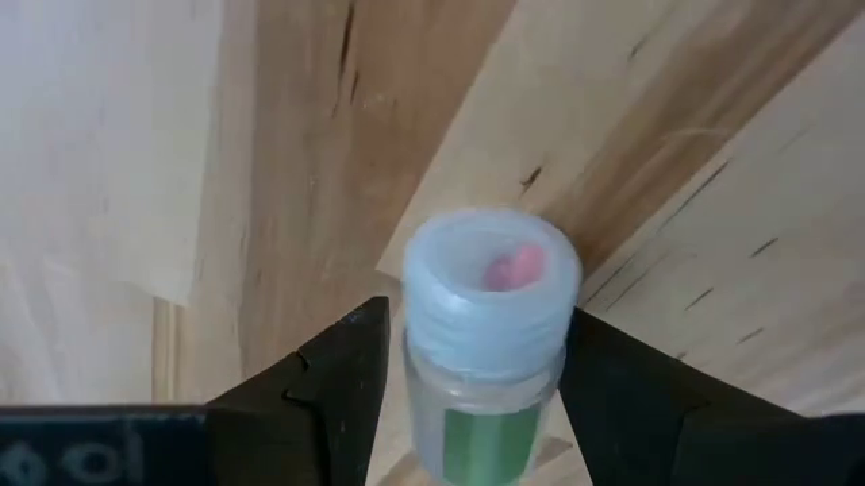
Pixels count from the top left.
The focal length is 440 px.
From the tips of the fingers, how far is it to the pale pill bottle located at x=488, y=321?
About 3 centimeters straight-line.

